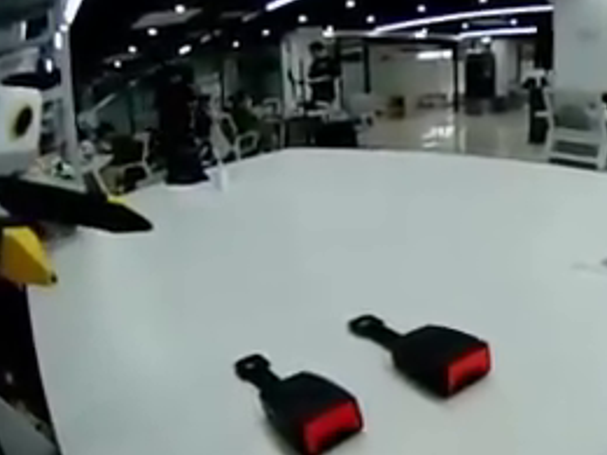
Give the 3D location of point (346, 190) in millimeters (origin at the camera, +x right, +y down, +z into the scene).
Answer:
(94, -83, 1105)

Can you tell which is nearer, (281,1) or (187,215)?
(187,215)

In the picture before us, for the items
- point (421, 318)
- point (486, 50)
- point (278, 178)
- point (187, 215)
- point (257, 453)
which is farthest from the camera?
point (486, 50)

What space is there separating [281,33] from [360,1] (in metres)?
1.206

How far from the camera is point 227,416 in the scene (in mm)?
367

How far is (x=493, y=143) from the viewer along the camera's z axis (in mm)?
5418

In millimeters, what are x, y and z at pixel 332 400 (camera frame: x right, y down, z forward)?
(17, 114, 315)

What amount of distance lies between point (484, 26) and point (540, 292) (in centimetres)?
653.6

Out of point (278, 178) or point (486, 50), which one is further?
point (486, 50)

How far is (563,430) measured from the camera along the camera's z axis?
10.67 inches

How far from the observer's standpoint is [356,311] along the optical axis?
503 mm

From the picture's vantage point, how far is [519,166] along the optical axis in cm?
116.6

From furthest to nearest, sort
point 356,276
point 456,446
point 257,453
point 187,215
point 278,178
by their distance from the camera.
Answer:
point 278,178 > point 187,215 > point 356,276 > point 257,453 > point 456,446

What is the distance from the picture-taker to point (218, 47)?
6.867 meters

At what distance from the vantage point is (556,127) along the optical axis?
2.939m

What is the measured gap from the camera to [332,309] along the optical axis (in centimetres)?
52.2

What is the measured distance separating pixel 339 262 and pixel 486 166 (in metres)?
0.722

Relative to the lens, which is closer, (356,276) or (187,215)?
(356,276)

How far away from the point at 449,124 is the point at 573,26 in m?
2.043

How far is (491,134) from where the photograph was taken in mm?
5648

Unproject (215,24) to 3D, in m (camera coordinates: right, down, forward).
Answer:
(-1.447, -2.956, 6.767)

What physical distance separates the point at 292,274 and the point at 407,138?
5.697 m

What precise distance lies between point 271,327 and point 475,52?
256.71 inches
